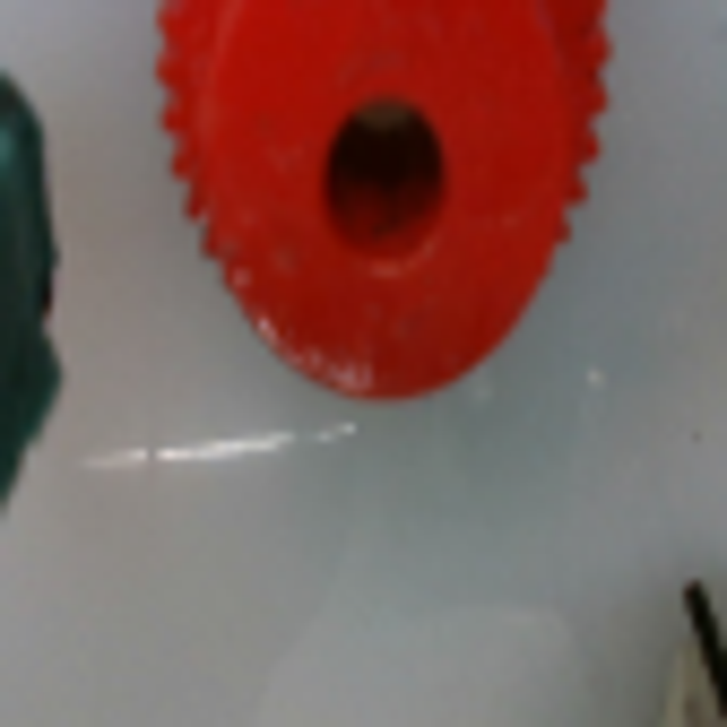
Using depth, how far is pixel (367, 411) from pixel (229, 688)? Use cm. Approximately 17.6 cm.
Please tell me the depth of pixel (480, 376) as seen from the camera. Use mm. 297 mm.
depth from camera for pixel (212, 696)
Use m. It's 0.329 m away.
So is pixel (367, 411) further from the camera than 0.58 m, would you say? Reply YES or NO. NO
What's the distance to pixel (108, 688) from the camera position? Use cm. Roughly 32.1 cm.
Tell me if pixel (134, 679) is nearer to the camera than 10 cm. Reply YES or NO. NO
